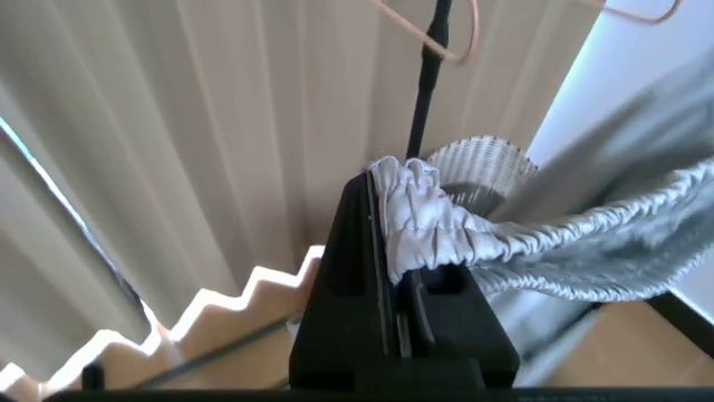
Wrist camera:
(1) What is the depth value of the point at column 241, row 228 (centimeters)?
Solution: approximately 91.9 centimeters
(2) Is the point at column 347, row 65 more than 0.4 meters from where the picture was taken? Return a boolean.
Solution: true
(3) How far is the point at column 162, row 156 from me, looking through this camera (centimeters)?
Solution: approximately 66.6 centimeters
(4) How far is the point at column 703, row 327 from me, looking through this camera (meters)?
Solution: approximately 1.062 meters
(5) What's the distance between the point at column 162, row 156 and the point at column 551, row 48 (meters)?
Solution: approximately 1.065 meters
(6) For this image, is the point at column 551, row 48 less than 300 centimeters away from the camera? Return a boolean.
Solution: true
